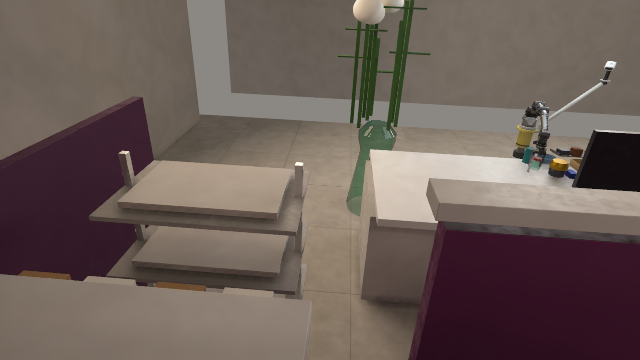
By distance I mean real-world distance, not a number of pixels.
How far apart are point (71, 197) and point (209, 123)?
4.233 metres

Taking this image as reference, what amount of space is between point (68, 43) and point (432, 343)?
3.453 meters

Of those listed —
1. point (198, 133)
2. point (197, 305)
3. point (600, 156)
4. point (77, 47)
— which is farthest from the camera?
point (198, 133)

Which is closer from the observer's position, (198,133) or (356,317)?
(356,317)

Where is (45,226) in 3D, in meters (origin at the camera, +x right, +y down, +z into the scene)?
(-1.123, 0.190, 1.526)

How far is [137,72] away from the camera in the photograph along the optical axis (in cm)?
401.1

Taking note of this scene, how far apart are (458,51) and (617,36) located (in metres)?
2.666

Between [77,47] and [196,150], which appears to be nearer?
[77,47]

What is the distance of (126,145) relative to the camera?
206.2 cm

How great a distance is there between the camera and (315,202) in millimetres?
3737

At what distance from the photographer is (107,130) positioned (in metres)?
1.886

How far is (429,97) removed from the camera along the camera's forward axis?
282.85 inches

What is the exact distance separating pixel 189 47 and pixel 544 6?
5868 mm

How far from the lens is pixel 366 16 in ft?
8.737

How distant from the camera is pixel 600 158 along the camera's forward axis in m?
2.163

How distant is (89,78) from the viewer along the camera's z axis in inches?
128.62

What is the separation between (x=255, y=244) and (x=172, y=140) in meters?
3.953

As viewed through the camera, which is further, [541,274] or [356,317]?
[356,317]

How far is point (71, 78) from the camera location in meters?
3.053

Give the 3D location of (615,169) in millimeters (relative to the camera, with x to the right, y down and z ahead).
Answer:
(1732, -62, 2186)

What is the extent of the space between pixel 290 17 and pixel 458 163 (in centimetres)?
503.3

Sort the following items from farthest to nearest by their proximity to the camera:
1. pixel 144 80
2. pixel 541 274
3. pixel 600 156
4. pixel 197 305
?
pixel 144 80, pixel 600 156, pixel 541 274, pixel 197 305

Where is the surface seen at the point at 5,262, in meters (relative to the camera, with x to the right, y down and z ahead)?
(-1.140, 0.299, 1.351)
